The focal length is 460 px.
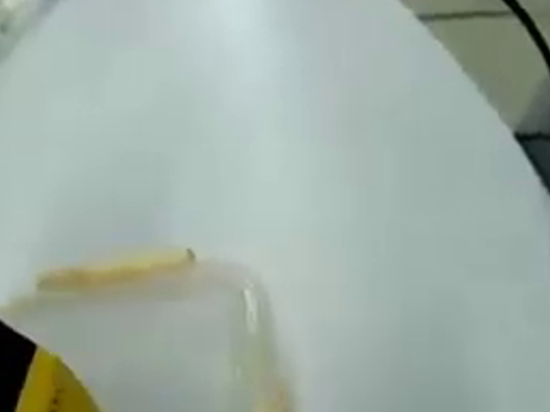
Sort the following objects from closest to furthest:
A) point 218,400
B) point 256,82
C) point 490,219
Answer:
1. point 218,400
2. point 490,219
3. point 256,82

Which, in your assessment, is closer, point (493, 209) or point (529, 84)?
point (493, 209)

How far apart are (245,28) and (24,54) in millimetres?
302

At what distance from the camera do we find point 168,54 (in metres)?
0.40

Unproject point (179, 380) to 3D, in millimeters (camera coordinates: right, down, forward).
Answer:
(-43, 81, 196)

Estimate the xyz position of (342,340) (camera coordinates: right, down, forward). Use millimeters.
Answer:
(32, 59, 200)

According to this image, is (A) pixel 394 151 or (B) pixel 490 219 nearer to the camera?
(B) pixel 490 219

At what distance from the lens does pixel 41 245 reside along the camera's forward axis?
0.27 m

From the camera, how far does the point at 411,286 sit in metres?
0.21

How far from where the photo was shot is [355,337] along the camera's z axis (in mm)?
200

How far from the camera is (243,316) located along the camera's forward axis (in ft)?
0.71

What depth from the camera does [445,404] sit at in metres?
0.17

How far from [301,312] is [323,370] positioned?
3.1cm

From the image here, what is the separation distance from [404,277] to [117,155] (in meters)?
0.21

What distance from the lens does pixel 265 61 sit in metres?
0.36

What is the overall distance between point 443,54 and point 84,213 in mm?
300

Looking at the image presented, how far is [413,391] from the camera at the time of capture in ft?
0.59

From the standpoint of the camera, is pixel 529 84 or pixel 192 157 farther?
pixel 529 84

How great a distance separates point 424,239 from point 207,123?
17.1 cm

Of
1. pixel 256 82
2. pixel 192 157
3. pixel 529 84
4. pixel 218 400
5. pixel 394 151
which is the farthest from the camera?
pixel 529 84

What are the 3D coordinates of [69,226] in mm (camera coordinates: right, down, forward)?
(-132, 11, 275)

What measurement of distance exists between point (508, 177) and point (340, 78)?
0.465 feet

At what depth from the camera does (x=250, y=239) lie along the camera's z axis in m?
0.25
